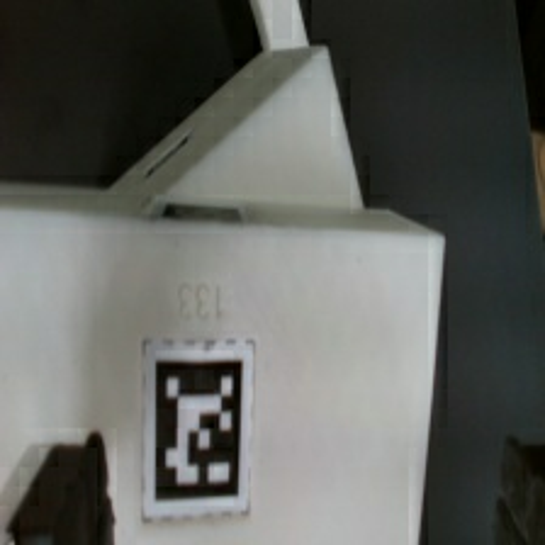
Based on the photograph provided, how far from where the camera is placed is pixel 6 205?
0.259 feet

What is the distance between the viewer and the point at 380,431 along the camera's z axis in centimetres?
10.3

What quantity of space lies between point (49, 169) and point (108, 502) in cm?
18.7

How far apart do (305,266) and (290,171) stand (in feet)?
0.107

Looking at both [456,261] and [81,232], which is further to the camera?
[456,261]

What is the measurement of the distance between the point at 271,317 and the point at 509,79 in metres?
0.266

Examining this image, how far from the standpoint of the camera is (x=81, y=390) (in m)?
0.086

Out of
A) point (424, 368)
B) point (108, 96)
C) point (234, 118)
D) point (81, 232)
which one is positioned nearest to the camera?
point (81, 232)

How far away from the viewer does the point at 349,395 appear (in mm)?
99

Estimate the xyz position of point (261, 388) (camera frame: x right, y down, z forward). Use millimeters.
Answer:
(-4, 17, 94)

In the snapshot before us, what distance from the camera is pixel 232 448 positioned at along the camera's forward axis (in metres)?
0.094

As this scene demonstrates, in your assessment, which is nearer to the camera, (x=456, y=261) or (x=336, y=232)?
(x=336, y=232)

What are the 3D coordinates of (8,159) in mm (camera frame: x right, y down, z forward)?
(-158, -36, 228)

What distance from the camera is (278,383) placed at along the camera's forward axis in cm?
9.5

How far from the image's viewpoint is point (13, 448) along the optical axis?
0.085m

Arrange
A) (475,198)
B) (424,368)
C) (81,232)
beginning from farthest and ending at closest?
(475,198), (424,368), (81,232)

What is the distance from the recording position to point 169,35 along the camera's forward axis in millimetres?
233

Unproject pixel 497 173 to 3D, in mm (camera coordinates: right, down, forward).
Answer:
(165, -39, 287)

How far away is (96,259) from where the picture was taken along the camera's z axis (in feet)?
0.271

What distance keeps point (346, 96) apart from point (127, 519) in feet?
0.681

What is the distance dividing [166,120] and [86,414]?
0.558ft

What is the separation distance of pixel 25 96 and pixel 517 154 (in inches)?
13.10

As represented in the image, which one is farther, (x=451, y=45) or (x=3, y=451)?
(x=451, y=45)
